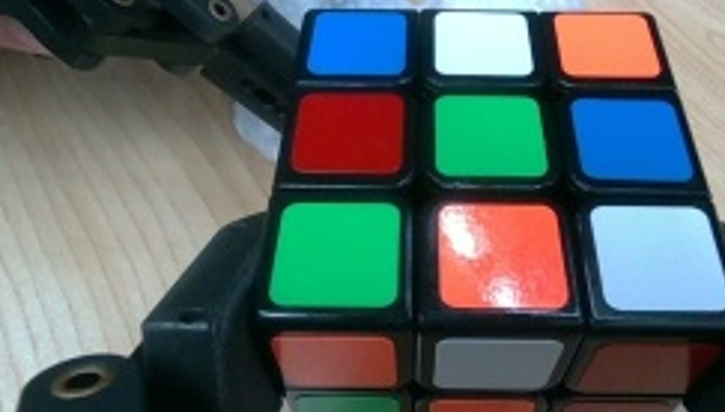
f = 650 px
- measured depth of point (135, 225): 17.7 centimetres
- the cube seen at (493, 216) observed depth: 6.9 centimetres
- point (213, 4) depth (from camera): 14.1 centimetres
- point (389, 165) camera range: 7.4 centimetres
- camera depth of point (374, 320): 6.4 centimetres
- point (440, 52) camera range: 8.4 centimetres
